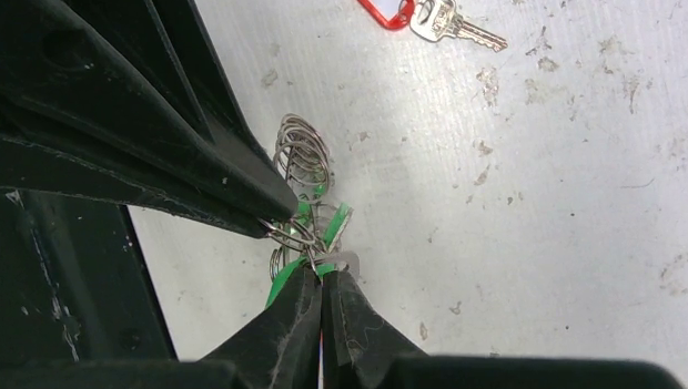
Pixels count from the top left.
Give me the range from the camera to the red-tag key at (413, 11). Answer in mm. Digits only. 269
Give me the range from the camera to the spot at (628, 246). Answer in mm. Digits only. 275
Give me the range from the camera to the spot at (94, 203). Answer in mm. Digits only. 296
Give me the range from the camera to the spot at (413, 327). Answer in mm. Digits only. 289
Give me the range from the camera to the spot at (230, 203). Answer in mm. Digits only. 134
